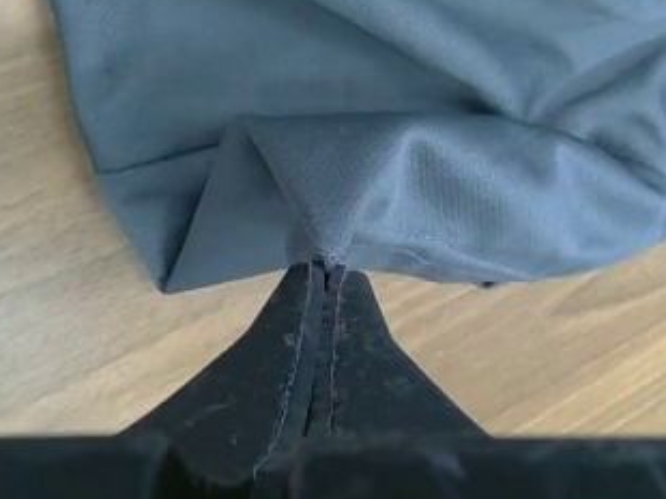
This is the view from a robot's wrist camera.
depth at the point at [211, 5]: 19.6 cm.
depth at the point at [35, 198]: 20.0 cm.
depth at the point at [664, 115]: 23.4 cm.
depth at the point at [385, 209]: 17.9 cm.
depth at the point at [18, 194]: 19.9 cm.
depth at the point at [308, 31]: 20.4 cm.
